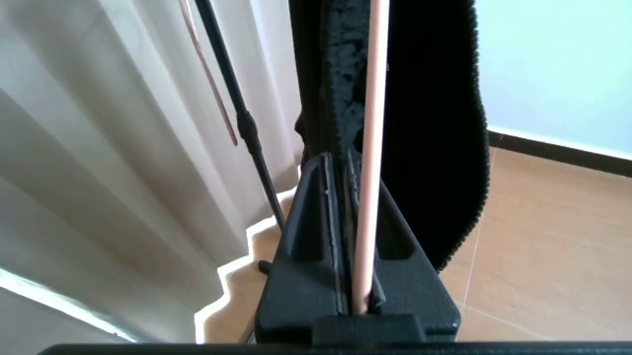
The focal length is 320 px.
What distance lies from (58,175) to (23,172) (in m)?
0.051

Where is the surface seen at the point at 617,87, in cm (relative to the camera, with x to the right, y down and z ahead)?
(113.3, -32.9, 119.3)

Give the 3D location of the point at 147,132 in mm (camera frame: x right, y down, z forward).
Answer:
(-380, -100, 741)

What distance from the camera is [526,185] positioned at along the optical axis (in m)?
1.395

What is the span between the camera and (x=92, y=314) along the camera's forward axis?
71.8cm

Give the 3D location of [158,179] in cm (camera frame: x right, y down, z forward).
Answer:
(-40.1, 1.0, 83.6)

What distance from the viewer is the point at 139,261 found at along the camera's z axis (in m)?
0.848

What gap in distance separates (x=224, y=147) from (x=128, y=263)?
0.424 m

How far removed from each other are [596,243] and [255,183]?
4.284ft

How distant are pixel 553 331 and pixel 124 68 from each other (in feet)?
4.580

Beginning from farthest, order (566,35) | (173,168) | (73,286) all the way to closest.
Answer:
(566,35) > (173,168) > (73,286)

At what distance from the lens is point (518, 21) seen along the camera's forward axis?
46.35 inches

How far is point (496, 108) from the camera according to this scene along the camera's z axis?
1464mm

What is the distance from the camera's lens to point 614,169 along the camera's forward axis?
1.365 meters

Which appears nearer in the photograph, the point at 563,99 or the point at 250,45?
the point at 250,45

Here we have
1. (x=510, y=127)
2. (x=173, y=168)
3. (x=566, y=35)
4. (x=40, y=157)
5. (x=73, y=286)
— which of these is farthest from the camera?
(x=510, y=127)

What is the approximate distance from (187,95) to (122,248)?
417 millimetres

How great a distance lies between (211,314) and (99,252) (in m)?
0.564

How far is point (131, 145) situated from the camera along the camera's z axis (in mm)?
732

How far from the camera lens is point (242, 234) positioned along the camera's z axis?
50.19 inches

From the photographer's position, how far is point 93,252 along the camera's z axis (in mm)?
711

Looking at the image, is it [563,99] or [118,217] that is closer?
[118,217]

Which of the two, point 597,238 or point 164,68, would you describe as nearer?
point 164,68
